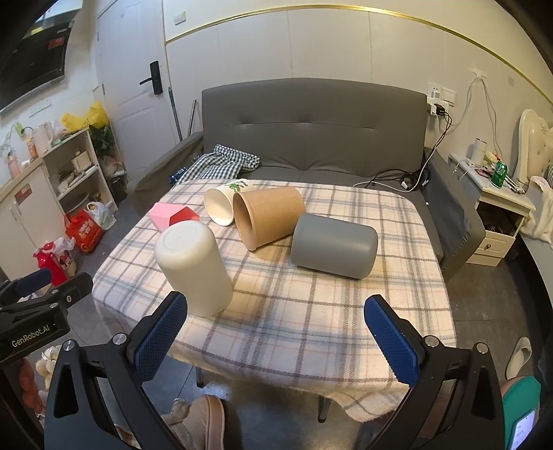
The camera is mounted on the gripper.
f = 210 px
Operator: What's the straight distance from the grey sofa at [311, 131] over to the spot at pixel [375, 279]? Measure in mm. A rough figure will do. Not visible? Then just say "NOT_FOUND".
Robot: Around 832 mm, point to point.
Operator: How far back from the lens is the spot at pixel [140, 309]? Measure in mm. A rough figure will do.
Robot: The depth is 244 mm.
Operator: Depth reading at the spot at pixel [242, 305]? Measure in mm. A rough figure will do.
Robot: Roughly 253 mm from the viewpoint.
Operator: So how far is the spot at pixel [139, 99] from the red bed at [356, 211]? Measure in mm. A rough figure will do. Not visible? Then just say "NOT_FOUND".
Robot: NOT_FOUND
